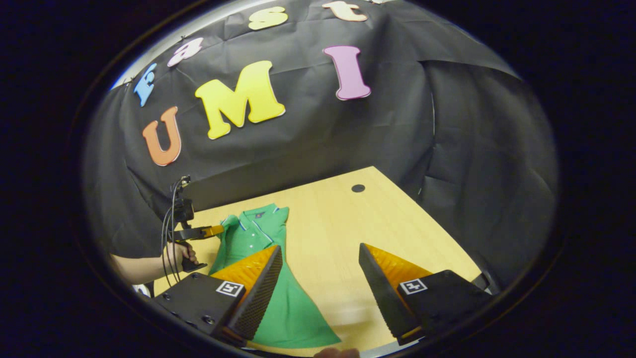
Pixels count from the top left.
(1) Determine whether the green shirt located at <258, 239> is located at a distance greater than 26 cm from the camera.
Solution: Yes.
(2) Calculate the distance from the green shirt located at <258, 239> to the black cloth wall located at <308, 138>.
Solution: 47.0 cm.
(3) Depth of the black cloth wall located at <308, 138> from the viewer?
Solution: 63.4 cm.
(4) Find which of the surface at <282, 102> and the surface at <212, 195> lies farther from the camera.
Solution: The surface at <212, 195>.
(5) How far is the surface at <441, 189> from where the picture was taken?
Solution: 67.3 cm.
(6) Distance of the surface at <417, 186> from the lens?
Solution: 79.7 cm.
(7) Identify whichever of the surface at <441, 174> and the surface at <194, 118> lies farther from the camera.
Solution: The surface at <441, 174>.
